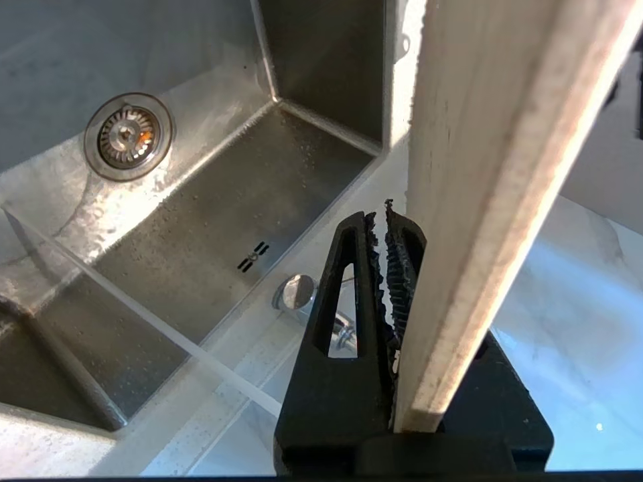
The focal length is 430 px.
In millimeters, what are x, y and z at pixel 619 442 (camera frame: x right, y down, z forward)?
(368, 250, 508)

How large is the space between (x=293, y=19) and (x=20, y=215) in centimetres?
40.5

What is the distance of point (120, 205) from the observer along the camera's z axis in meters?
0.58

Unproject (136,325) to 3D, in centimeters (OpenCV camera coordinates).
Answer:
(-23.0, 10.4, 54.2)

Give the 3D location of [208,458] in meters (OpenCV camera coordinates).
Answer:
(-0.144, 0.277, 0.547)

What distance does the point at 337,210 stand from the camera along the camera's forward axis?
2.006 feet

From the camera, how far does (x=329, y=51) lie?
1.865 feet

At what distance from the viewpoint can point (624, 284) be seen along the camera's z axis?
0.61 m

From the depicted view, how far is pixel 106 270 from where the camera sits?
57.6cm

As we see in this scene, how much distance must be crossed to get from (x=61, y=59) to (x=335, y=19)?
0.997 ft

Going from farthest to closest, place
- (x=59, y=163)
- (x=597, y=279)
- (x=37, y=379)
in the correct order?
(x=597, y=279), (x=59, y=163), (x=37, y=379)

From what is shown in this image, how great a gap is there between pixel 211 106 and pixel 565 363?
61.0 centimetres

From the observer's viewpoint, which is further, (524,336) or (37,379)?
(524,336)

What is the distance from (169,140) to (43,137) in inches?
6.24

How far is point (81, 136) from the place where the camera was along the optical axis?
49.6cm

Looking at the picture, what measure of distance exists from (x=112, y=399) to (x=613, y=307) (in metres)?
0.68

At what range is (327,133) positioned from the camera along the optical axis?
677 millimetres

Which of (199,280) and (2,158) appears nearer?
(2,158)

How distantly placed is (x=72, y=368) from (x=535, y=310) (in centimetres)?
61.4

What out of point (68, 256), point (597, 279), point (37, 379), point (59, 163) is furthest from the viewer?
point (597, 279)

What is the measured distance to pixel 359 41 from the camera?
52.4cm

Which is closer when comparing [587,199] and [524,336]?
[524,336]

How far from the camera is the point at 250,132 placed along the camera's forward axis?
0.68 metres
